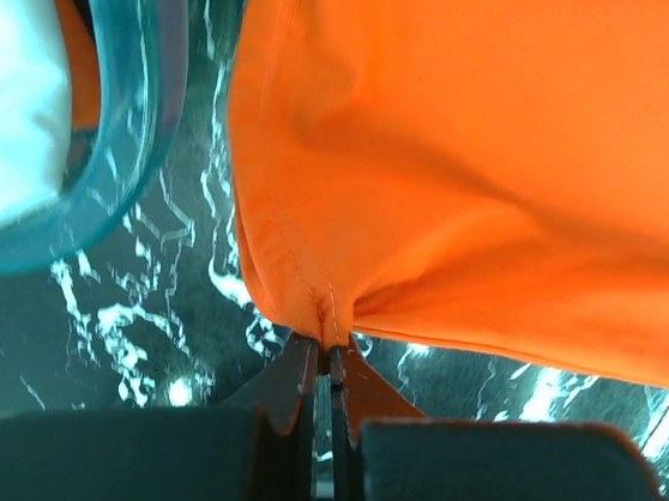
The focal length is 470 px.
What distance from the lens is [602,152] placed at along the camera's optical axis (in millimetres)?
198

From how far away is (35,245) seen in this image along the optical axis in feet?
0.502

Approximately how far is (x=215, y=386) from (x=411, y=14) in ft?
0.800

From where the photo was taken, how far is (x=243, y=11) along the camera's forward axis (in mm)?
188

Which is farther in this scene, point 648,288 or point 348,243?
point 648,288

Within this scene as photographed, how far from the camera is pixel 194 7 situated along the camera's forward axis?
0.619 ft

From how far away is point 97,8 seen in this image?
0.374 ft

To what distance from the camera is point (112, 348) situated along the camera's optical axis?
29.3 cm

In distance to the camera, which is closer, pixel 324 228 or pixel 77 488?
pixel 77 488

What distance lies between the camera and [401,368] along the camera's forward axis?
285 mm

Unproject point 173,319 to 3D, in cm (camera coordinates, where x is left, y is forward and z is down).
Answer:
(9.6, 27.7, 4.1)

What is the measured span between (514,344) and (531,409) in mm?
115

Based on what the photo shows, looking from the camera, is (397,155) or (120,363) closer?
(397,155)

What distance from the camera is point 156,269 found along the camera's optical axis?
257 millimetres

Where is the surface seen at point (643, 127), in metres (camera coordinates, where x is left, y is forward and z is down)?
(-0.127, 0.193, -0.051)

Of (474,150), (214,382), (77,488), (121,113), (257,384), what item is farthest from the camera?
(214,382)

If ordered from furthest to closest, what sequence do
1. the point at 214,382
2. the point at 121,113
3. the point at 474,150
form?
1. the point at 214,382
2. the point at 474,150
3. the point at 121,113

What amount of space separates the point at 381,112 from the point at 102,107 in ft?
0.349

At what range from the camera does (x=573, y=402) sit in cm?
29.3

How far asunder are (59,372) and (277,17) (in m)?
0.269

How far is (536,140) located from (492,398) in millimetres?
173

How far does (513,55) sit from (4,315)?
0.313 metres

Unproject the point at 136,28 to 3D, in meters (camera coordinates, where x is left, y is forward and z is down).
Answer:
(0.050, 0.119, -0.056)
